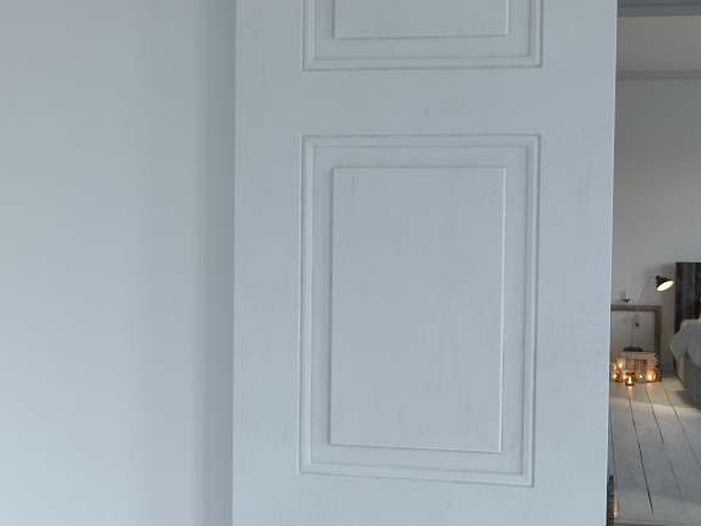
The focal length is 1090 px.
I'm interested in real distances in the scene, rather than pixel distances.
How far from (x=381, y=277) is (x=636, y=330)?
877 centimetres

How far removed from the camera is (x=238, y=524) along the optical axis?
1.98 meters

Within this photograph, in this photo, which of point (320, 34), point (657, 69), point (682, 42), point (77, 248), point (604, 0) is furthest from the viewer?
point (657, 69)

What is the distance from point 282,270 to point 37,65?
2.11 feet

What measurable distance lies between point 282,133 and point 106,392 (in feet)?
2.03

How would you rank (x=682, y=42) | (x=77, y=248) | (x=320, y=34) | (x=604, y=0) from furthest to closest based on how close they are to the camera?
1. (x=682, y=42)
2. (x=77, y=248)
3. (x=320, y=34)
4. (x=604, y=0)

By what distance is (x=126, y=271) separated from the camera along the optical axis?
209 cm

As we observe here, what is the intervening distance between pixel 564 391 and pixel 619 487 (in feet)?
13.1

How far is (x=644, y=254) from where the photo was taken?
10.2 meters

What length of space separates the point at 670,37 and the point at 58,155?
7044 millimetres

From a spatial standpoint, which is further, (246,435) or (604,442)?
(246,435)

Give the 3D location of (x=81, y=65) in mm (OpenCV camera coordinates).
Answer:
(-512, -376, 2097)

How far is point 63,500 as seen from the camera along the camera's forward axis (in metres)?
2.13

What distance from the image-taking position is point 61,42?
2106 millimetres

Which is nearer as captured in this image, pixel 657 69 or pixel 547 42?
pixel 547 42

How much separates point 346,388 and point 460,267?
0.97 ft

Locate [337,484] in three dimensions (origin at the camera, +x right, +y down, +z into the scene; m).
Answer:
(-0.02, 0.40, 1.93)

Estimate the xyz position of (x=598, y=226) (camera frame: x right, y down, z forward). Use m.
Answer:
(0.42, -0.06, 1.82)

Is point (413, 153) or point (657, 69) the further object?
point (657, 69)

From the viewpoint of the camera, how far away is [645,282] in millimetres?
10208

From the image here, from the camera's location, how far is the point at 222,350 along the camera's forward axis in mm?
2052

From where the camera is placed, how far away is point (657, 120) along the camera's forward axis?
10.1 metres

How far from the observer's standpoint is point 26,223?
2.13 meters
